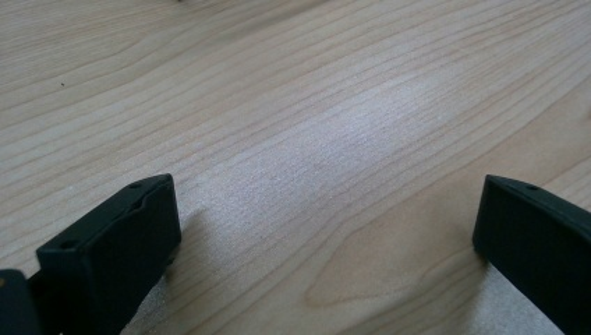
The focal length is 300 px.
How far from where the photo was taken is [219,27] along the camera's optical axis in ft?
0.46

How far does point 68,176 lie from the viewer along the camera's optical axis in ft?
0.35

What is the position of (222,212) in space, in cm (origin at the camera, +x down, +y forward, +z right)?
(1.5, 10.1, -2.4)

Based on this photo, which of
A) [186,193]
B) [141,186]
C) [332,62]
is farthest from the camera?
[332,62]

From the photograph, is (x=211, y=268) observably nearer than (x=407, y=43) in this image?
Yes

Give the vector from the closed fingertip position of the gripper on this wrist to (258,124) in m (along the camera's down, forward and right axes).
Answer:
(-0.024, 0.002, -0.024)

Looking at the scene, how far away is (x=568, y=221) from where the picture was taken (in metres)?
0.06

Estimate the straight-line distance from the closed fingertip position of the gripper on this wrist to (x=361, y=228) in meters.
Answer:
0.02

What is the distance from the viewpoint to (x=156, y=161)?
109mm

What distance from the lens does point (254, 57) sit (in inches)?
5.15

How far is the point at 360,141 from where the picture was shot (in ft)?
0.37

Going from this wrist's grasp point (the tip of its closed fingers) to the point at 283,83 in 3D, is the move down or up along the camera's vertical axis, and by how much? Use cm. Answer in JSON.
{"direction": "up", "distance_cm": 4.2}

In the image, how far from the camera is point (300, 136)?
114mm

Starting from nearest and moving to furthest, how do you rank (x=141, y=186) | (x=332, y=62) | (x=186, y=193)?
1. (x=141, y=186)
2. (x=186, y=193)
3. (x=332, y=62)

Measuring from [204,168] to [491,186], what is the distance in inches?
3.50

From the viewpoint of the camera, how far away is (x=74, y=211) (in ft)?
0.33

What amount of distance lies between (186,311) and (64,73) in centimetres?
11.2

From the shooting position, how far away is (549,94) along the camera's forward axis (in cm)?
12.3

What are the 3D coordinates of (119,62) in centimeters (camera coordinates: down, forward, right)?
(-4.6, 13.0, -7.6)

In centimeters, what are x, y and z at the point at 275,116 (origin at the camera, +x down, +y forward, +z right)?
(-2.0, 11.7, -0.8)

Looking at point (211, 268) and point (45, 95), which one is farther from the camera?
point (45, 95)

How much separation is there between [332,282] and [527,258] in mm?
50

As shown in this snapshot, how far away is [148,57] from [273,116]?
0.209 ft

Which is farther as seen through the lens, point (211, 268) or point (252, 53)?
point (252, 53)

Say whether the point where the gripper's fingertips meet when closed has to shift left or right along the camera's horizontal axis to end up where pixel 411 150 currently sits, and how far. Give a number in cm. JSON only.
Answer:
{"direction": "right", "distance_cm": 3.3}

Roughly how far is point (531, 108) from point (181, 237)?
0.461 feet

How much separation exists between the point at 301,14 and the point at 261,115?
0.198 feet
